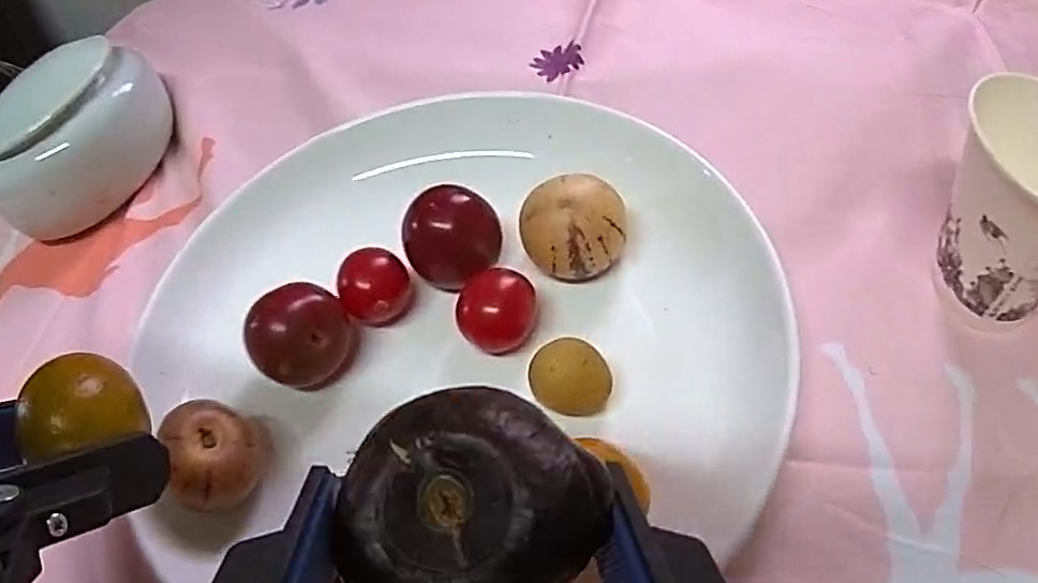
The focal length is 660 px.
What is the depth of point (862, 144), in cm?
26.3
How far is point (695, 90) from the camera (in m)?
0.301
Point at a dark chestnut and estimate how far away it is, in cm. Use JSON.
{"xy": [470, 512], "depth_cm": 10.3}
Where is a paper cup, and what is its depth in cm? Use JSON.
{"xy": [1006, 251], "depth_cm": 17.2}
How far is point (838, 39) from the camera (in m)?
0.300
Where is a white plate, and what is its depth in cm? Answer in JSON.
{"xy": [691, 324], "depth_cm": 23.6}
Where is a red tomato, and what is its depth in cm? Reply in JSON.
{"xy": [374, 289], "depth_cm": 25.1}
